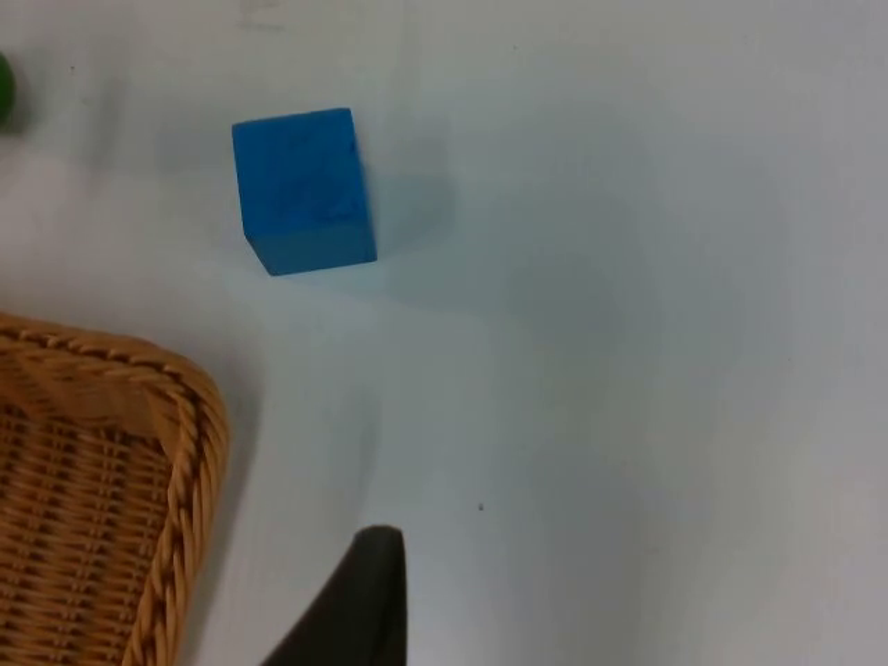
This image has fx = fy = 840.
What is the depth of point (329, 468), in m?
0.361
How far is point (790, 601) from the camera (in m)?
0.343
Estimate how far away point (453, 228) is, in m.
0.387
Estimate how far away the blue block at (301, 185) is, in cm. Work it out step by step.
Physical span: about 6.7 cm
Opposite edges: (291, 115), (314, 270)
Span in the image = sqrt((314 - 291)^2 + (270 - 115)^2) = 157 px
Distance = focal length * physical span / span in the image = 840 * 6.7 / 157 = 35.8 cm
